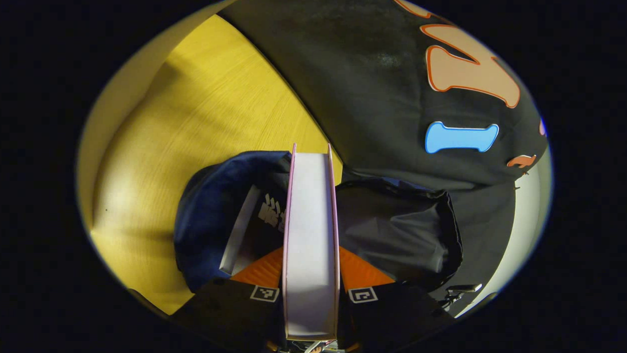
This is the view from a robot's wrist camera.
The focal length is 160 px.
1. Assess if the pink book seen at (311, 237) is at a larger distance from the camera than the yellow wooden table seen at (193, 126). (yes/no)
no
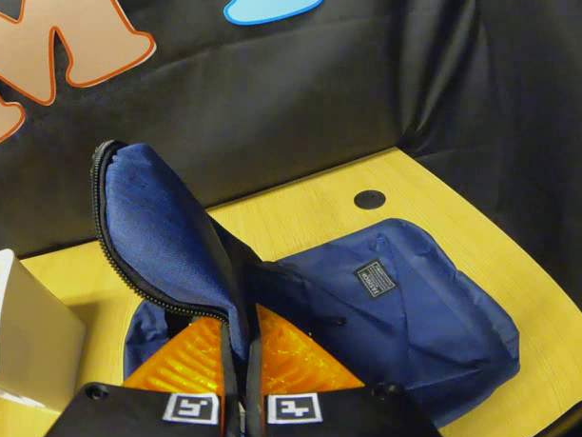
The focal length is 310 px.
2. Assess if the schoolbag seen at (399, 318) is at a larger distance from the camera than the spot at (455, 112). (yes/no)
no
